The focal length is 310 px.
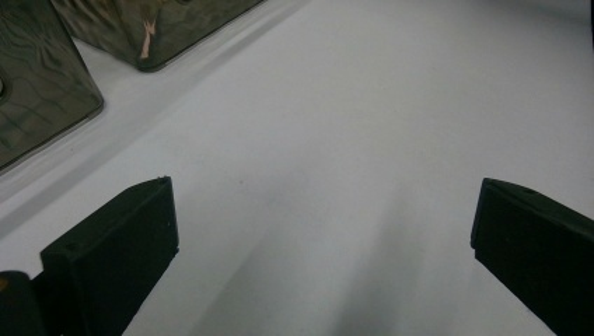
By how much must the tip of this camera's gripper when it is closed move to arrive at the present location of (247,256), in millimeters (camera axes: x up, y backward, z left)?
(-31, -17, 31)

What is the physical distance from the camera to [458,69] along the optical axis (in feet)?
0.738

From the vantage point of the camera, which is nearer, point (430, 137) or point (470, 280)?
point (470, 280)

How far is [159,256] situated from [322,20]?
235 mm

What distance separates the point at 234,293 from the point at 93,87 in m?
0.133

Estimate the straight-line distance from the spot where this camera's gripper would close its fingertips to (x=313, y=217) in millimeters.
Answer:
34

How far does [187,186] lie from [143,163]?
1.10 inches

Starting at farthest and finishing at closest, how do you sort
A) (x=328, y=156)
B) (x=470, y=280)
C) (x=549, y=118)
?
1. (x=549, y=118)
2. (x=328, y=156)
3. (x=470, y=280)

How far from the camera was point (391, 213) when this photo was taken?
0.148 m

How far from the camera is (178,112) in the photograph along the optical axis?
177 millimetres

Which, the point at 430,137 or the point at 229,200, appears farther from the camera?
the point at 430,137

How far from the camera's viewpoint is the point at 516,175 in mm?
168

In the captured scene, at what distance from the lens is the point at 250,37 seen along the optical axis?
0.230 m

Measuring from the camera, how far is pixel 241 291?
12.1 cm

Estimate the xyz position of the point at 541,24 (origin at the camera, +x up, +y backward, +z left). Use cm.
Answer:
(13.2, -27.7, -22.5)

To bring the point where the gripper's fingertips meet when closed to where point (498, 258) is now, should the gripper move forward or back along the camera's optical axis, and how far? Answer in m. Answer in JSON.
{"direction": "back", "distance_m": 0.037}

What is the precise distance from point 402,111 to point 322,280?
120 millimetres

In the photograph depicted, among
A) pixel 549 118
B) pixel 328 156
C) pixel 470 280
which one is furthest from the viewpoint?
pixel 549 118

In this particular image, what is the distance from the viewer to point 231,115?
0.589 feet

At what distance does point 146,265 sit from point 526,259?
0.090 m

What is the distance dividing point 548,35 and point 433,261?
0.857 ft

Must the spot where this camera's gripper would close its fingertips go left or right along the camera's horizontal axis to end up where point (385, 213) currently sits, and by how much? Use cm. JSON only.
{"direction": "right", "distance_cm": 3.4}

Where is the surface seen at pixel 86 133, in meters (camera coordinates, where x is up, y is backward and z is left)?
(0.019, -0.163, 0.114)

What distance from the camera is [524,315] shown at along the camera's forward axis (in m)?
0.124

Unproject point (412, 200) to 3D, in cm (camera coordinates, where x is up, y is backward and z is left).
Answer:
(-1.7, -15.3, -5.8)

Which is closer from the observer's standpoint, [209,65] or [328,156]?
[328,156]

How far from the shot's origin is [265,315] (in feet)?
0.383
